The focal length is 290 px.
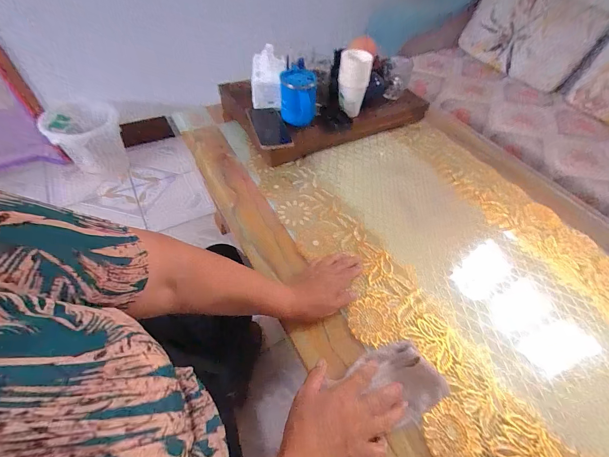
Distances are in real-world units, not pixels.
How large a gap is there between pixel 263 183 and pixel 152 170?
83.4 centimetres

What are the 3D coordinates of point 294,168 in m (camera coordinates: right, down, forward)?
(-0.021, -0.146, 0.690)

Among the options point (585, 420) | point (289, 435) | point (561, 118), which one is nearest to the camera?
point (289, 435)

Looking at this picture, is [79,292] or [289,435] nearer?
[79,292]

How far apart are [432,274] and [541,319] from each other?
0.195m

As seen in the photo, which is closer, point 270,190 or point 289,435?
point 289,435

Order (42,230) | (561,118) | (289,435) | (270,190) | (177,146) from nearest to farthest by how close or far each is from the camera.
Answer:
(42,230), (289,435), (270,190), (561,118), (177,146)

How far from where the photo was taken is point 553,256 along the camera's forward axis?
571 mm

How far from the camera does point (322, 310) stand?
0.439 metres

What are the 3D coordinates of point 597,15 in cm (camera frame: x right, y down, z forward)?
(117.0, -85.3, 108.9)

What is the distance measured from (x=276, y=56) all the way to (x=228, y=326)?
2.548 feet

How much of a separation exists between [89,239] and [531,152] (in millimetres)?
1245

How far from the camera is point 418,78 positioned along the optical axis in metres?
1.283

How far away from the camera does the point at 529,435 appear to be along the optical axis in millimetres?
377

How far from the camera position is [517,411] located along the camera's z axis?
0.394 meters

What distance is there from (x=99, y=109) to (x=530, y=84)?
1845 millimetres

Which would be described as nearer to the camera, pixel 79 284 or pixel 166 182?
pixel 79 284

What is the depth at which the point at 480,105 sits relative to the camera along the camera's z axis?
1109mm

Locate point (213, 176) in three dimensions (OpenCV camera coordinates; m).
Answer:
(-0.204, -0.120, 0.660)

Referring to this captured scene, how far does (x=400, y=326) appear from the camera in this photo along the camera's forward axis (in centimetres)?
46.7

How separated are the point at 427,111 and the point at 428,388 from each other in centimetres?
75.4

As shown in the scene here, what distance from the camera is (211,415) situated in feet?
1.117

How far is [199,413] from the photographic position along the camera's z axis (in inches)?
12.67
